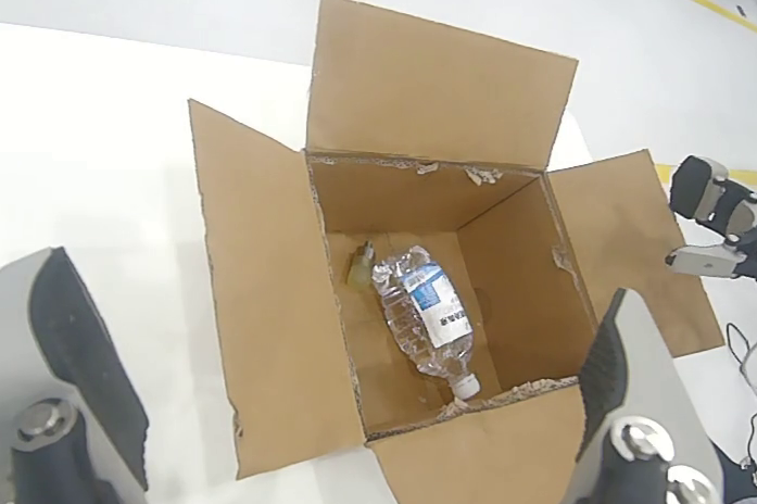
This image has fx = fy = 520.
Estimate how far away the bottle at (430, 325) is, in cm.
58.3
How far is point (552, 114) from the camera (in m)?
0.55
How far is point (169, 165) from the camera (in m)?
0.53
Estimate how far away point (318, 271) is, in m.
0.38
